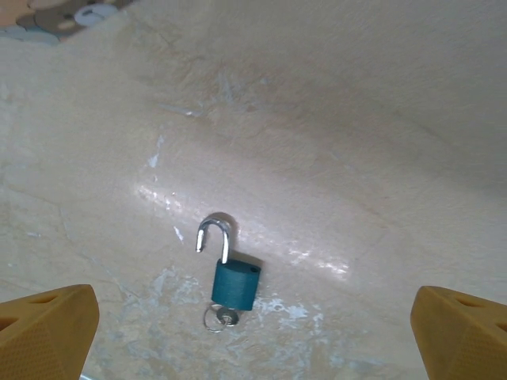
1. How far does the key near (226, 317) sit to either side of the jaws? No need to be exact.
left: 18 millimetres
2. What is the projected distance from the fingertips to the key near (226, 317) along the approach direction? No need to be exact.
63 millimetres
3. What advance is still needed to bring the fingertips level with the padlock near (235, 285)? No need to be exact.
60 millimetres
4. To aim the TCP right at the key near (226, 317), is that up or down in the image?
down
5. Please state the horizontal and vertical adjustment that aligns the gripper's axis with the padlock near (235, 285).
left: 12 millimetres / down: 48 millimetres
